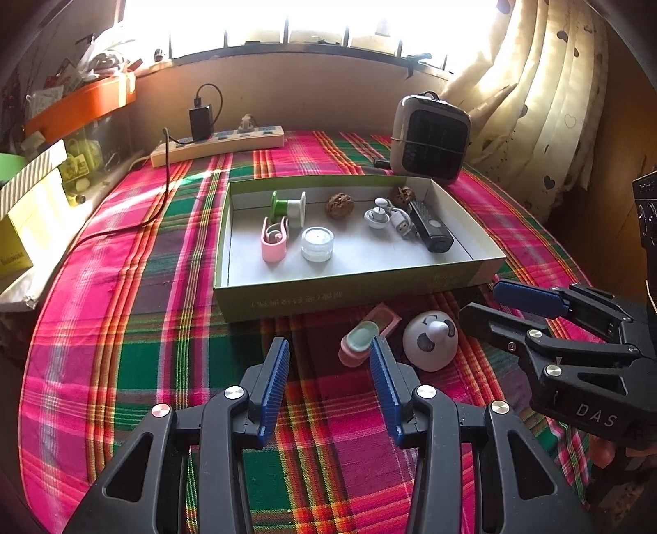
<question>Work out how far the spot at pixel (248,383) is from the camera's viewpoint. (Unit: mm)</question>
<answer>84</answer>
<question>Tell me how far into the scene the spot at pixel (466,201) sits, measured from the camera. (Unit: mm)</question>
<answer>341</answer>
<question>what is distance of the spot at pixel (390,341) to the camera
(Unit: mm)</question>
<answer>169</answer>
